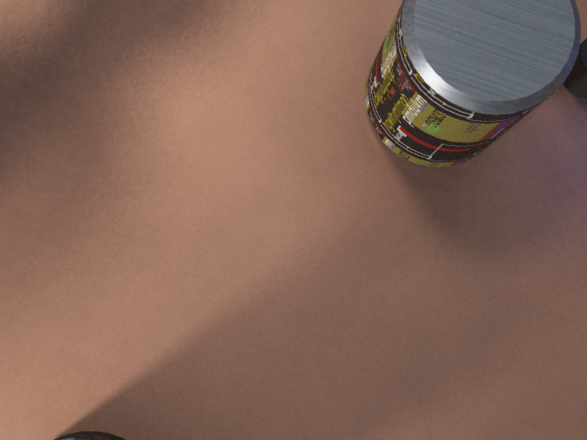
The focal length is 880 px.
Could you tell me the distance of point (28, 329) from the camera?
1.413ft

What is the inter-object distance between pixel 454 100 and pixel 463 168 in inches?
4.39

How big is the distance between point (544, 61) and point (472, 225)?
0.397ft

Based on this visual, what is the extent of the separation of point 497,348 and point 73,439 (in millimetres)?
210

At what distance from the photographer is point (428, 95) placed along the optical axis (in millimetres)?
360

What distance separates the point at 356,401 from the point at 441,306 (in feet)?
0.21

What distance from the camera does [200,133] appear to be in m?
0.45

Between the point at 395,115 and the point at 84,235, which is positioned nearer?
the point at 395,115

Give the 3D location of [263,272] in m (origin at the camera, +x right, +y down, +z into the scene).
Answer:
(-0.015, 0.026, 0.442)

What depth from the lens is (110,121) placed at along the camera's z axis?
1.473 ft

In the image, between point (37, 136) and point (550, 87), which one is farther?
point (37, 136)

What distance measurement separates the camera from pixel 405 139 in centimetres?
42.4

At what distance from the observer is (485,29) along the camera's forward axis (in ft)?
1.16

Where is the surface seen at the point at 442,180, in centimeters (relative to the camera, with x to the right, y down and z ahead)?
(7.7, -2.1, 45.6)

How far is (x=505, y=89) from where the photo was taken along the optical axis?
349 mm

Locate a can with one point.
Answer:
(467, 73)

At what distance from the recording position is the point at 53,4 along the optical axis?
0.46 m

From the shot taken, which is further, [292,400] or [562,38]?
[292,400]
